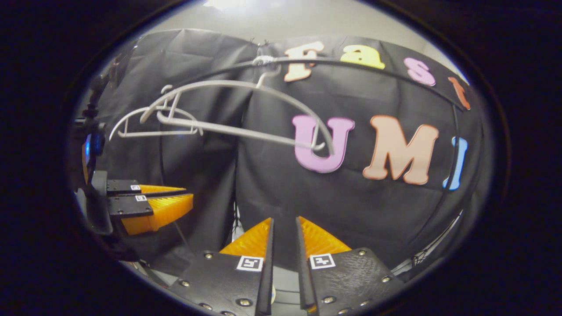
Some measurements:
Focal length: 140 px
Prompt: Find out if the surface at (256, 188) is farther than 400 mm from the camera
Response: Yes.

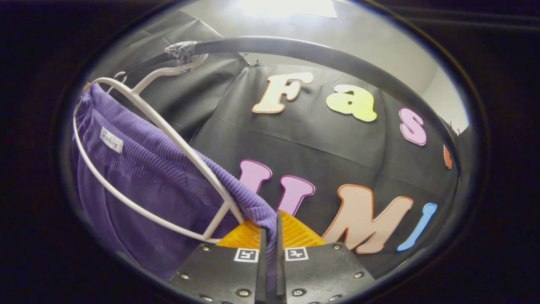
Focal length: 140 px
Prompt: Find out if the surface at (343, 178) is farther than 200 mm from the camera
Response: Yes.

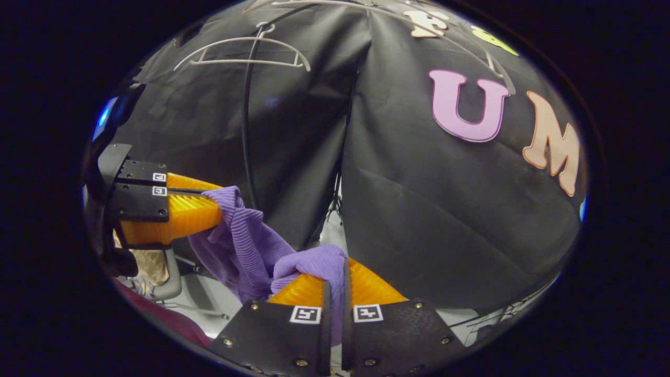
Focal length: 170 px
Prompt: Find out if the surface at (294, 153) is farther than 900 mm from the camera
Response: No.

